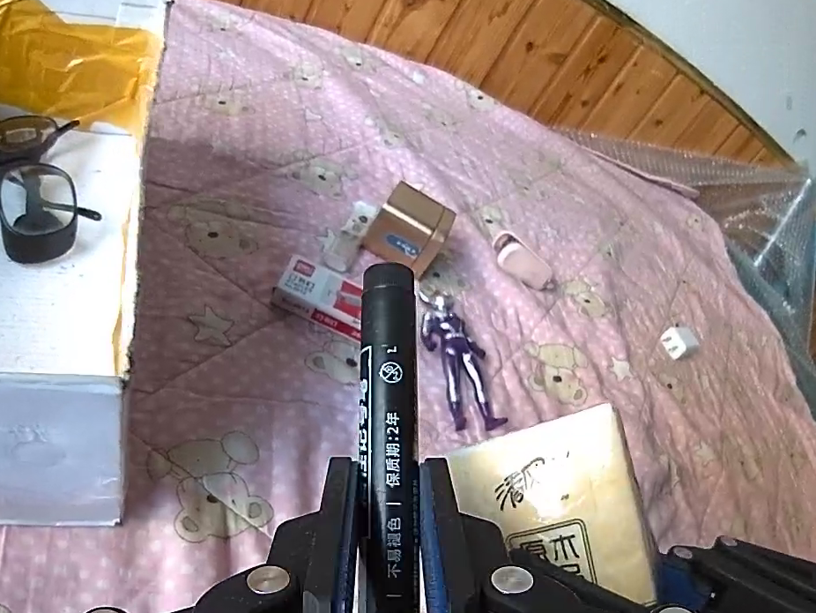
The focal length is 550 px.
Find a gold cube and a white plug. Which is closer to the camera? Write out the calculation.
Gold cube: pixel (410, 221), depth ~ 38.3 cm
White plug: pixel (681, 349), depth ~ 52.1 cm
Comparison: 38.3 < 52.1
Closer to the camera: gold cube
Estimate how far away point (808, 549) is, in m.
0.439
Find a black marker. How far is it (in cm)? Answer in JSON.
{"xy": [388, 420], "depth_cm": 12.1}
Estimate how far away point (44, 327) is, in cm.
25.2
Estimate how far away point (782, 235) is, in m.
0.885
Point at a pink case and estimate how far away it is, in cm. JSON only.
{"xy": [522, 261], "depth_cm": 45.8}
